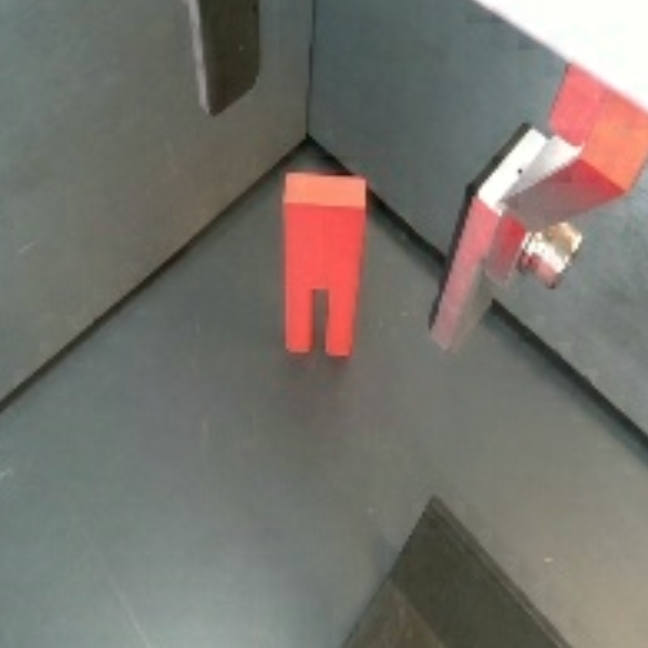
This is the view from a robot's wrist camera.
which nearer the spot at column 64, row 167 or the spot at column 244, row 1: The spot at column 244, row 1
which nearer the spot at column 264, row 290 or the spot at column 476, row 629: The spot at column 476, row 629
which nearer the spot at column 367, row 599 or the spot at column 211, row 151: The spot at column 367, row 599
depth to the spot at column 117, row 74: 32.2 centimetres
